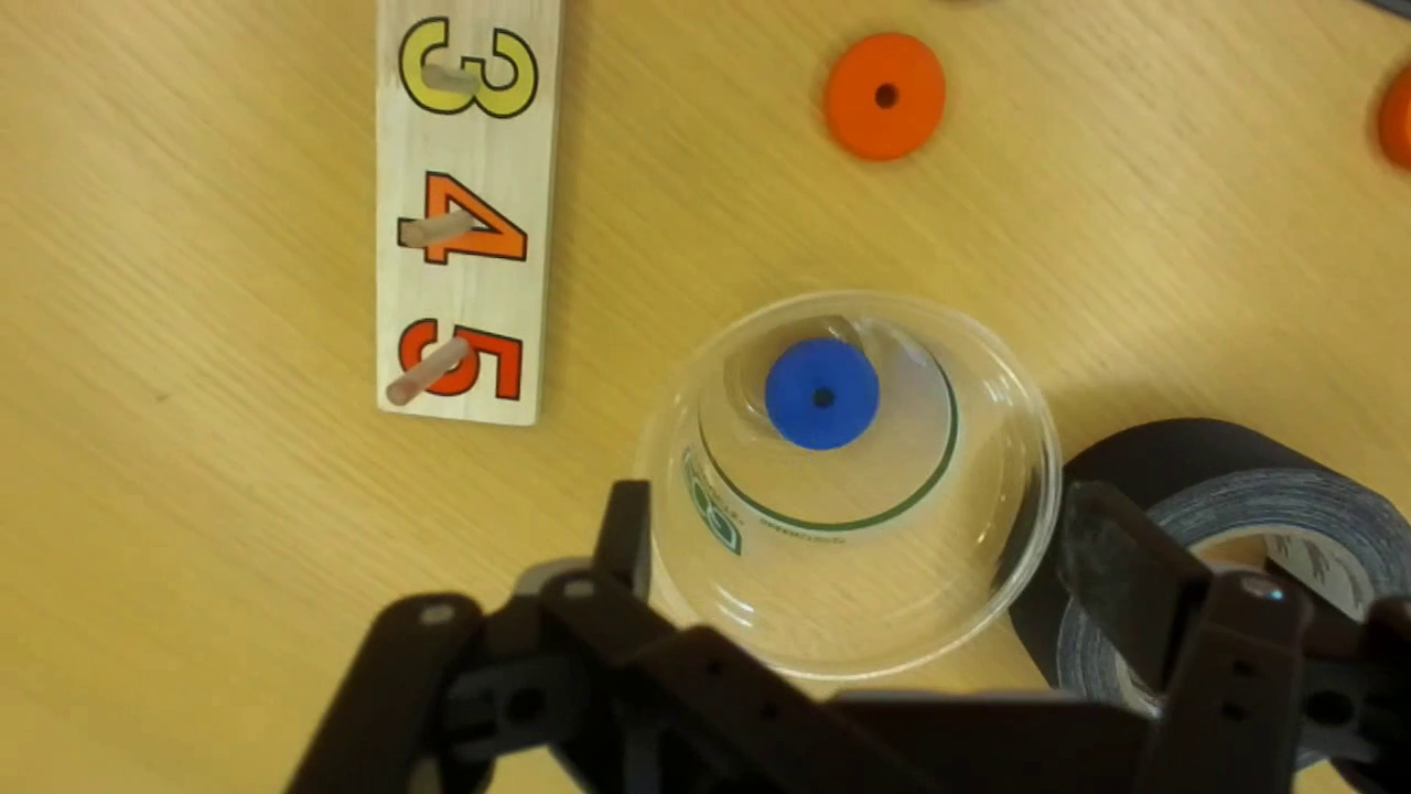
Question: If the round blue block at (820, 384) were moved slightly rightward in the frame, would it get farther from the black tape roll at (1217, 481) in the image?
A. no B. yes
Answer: A.

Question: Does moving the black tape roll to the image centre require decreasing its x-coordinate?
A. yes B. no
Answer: A.

